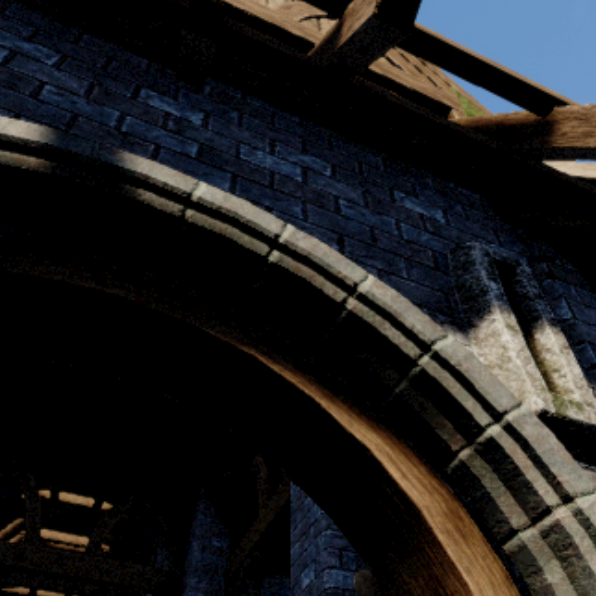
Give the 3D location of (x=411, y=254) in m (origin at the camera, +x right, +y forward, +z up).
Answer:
(0.58, 3.09, 0.20)

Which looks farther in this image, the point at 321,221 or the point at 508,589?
the point at 321,221

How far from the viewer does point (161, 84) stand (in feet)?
11.1

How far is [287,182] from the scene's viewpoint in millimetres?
3130

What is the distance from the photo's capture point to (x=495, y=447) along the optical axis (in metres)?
1.89

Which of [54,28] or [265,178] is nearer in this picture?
[265,178]

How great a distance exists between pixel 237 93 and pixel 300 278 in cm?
197

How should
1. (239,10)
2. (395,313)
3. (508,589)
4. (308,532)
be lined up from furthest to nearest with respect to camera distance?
(308,532), (239,10), (395,313), (508,589)

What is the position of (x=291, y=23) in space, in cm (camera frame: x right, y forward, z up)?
(-6, 519, 215)

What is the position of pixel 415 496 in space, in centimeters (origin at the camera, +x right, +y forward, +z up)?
(39, 190, -67)

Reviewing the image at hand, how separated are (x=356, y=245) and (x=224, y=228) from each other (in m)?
0.94

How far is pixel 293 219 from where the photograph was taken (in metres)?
2.86

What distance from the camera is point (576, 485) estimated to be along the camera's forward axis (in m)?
1.76

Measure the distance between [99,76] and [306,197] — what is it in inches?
46.8

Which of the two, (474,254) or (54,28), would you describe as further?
(54,28)

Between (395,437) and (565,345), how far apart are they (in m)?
1.14

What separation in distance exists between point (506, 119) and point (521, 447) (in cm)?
194

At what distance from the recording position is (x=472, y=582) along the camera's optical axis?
5.66ft

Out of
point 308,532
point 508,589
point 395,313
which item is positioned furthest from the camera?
point 308,532

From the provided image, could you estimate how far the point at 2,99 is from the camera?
2.62m

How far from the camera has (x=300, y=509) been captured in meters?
5.84

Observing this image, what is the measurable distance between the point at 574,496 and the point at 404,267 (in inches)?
57.8

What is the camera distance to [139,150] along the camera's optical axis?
2761 millimetres
